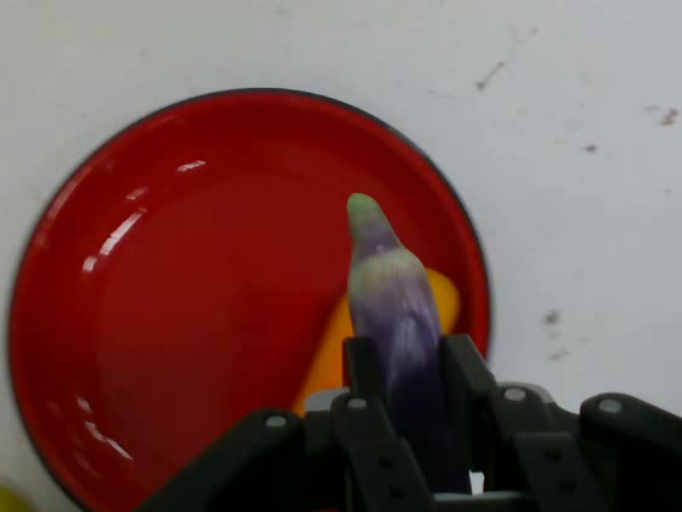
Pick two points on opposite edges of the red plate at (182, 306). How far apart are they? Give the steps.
Real span ≈ 22.7 cm
Edges: (11, 374), (442, 176)
Span in pixels = √((442 − 11)² + (374 − 176)²) = 474 px
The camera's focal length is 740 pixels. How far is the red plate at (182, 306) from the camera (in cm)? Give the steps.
Depth = focal length × real span / span in pixels = 740 × 22.7 / 474 = 35.4 cm
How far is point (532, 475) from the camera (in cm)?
11.4
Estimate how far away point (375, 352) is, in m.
0.182
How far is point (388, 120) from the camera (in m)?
0.400
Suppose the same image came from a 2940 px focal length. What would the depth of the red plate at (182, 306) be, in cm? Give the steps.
Depth = focal length × real span / span in pixels = 2940 × 22.7 / 474 = 140.8 cm
